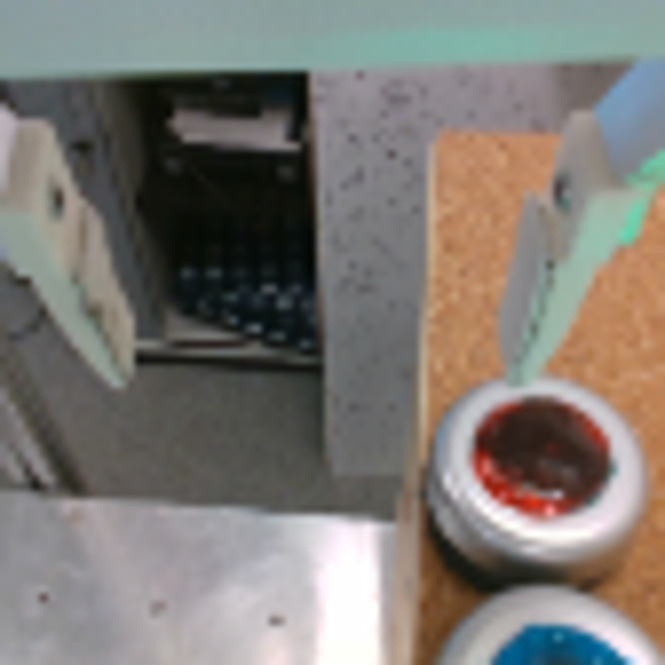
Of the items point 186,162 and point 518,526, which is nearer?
point 518,526

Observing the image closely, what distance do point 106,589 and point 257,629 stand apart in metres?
0.139

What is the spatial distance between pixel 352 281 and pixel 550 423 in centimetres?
110.7

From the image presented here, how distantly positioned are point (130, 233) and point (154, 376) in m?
0.422

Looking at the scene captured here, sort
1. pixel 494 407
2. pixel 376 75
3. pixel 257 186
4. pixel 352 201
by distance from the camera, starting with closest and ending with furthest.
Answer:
pixel 494 407 → pixel 376 75 → pixel 352 201 → pixel 257 186

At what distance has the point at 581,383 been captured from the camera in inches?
12.81

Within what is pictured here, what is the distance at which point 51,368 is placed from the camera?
2.027 m

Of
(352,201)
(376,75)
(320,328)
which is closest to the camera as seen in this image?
(376,75)

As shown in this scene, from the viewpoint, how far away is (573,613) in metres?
0.226

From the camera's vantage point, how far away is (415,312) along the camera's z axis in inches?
56.10

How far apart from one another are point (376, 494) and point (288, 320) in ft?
1.467

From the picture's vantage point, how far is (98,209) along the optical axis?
1.676 metres

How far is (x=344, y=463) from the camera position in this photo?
1.784 m

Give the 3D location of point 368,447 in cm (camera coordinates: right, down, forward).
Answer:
(5.7, 23.7, 173.8)

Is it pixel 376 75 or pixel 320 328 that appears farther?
pixel 320 328

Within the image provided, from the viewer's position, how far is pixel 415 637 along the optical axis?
26.5cm

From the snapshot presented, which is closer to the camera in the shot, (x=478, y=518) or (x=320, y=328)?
(x=478, y=518)

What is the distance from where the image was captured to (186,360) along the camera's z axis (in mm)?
2011

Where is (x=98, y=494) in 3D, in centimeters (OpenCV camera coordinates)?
(-52.3, 34.9, 181.2)

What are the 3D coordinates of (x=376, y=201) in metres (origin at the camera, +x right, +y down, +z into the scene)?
(0.053, -0.197, 1.239)

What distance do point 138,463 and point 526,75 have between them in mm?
1203

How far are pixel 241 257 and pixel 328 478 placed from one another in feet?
1.934

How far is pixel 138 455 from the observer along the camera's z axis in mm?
1867
